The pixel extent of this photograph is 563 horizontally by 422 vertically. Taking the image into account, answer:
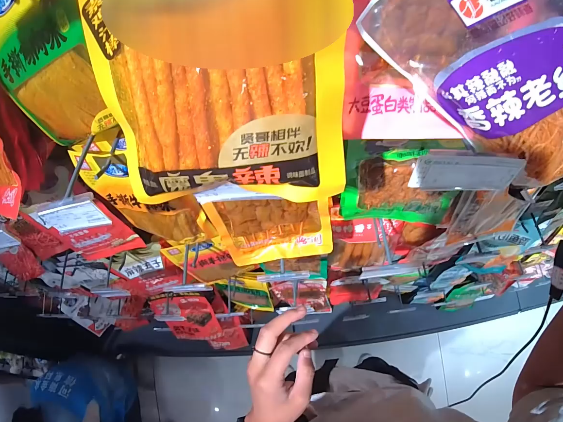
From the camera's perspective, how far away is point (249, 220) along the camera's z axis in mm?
416

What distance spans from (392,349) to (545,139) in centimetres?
147.7

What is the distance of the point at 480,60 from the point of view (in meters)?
0.143

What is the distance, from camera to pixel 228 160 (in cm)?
17.4

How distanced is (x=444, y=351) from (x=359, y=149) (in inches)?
58.17

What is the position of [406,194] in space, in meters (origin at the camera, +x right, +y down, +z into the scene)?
(0.173, -0.025, 0.393)

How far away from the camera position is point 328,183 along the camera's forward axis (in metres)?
0.195

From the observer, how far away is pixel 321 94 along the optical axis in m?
0.157

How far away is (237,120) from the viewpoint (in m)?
0.163

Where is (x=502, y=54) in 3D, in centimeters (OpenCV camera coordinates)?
(13.0, -10.8, 13.2)

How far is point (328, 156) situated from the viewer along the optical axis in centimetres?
18.4

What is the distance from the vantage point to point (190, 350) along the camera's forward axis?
1.431 metres

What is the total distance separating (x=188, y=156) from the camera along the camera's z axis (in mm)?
180

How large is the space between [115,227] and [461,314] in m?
1.357

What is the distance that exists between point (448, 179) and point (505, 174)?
0.054m

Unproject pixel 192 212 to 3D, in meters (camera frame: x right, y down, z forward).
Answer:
(-0.127, 0.000, 0.412)
